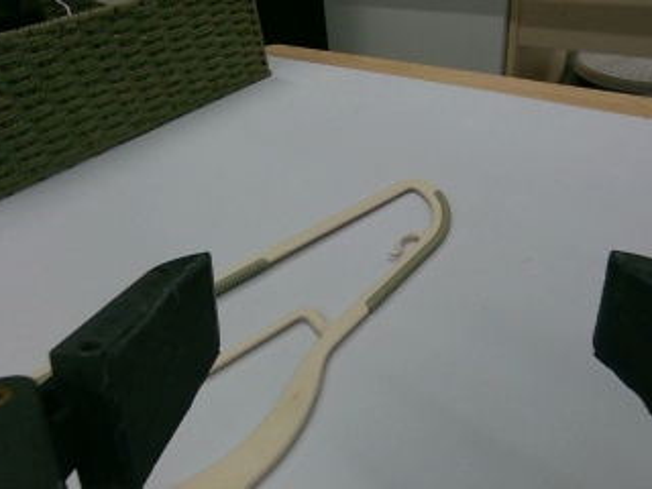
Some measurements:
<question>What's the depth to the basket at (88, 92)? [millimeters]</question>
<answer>433 millimeters.</answer>
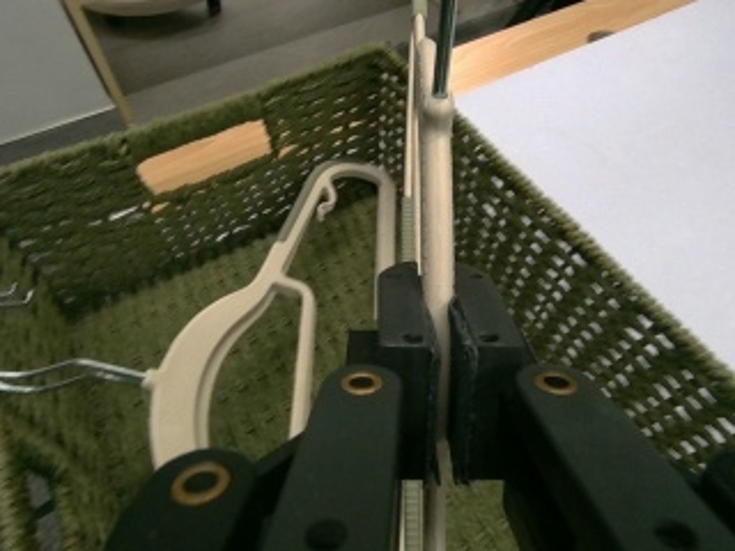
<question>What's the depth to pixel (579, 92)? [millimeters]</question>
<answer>488 millimeters.</answer>
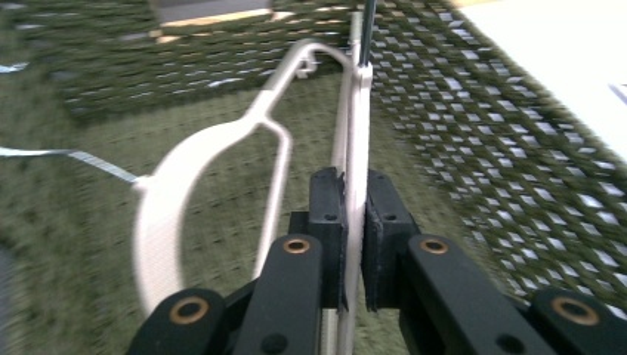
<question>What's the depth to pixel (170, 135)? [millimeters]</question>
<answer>255 millimeters.</answer>
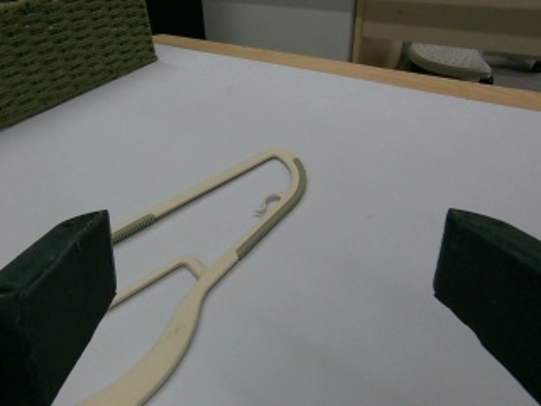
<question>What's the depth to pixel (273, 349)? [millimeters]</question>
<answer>196 millimeters.</answer>
